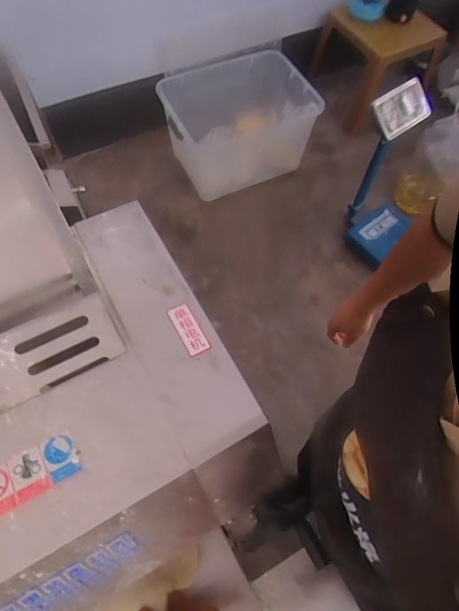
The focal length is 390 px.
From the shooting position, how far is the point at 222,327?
5.497 ft

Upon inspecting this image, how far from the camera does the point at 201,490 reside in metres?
0.404

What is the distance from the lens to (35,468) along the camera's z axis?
1.231ft

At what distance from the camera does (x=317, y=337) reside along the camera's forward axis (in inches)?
68.76

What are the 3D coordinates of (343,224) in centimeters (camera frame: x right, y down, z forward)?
(57.3, -41.0, 196.0)

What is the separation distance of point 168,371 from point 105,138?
1.956 m

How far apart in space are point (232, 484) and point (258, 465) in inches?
1.34

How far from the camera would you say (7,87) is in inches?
41.26

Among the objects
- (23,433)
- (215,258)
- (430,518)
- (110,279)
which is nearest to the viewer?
(430,518)

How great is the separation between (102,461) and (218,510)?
0.145 metres

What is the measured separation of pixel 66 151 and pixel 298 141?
120.8 centimetres

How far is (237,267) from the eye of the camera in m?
2.032

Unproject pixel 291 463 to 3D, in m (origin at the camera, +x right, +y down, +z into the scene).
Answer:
(0.234, 0.601, 1.478)

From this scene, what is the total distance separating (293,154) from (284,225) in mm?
393

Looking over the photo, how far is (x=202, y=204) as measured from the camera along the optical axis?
210.7 cm

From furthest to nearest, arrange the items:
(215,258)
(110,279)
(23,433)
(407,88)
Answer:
(215,258), (407,88), (110,279), (23,433)

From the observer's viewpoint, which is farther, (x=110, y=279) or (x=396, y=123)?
(x=396, y=123)

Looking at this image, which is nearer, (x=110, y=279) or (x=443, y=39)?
(x=110, y=279)

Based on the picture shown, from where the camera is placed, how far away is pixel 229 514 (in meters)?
0.447

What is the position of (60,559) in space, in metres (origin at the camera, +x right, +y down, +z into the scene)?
(-0.154, 0.231, 0.355)

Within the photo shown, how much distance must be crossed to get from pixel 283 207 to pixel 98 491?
1.875m

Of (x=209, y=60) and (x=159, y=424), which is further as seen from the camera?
(x=209, y=60)

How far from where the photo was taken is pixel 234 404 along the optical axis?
410mm
